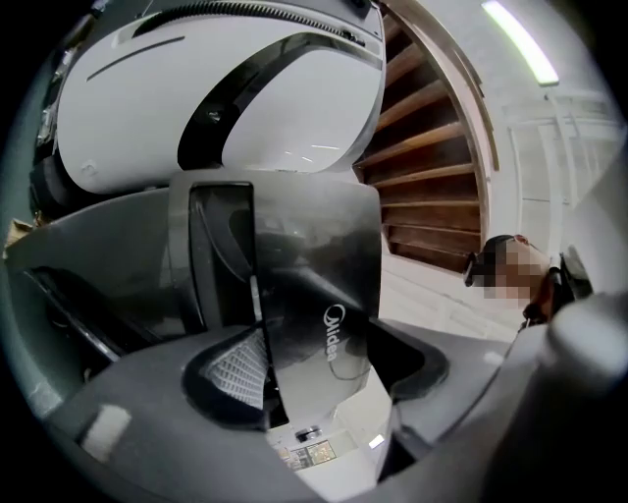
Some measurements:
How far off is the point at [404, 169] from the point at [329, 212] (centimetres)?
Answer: 143.8 centimetres.
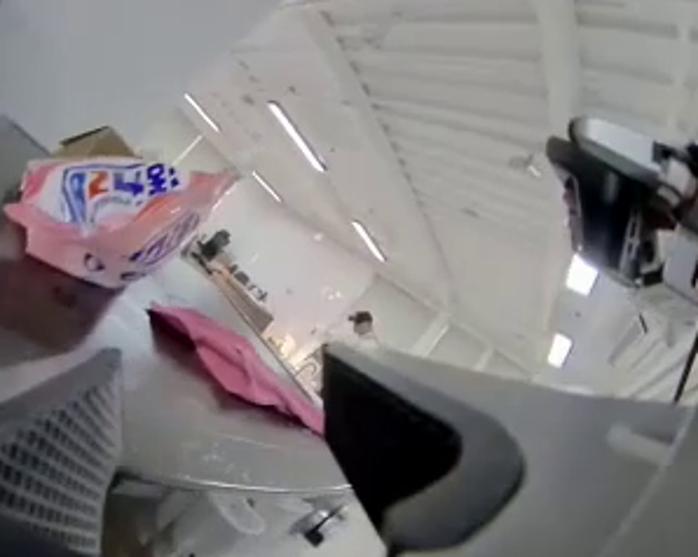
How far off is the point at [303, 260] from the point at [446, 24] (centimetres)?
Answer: 539.0 centimetres.
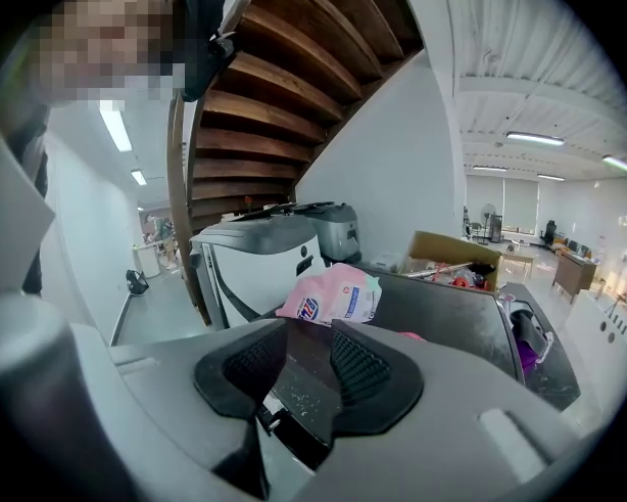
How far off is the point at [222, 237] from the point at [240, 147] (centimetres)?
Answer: 87.2 centimetres.
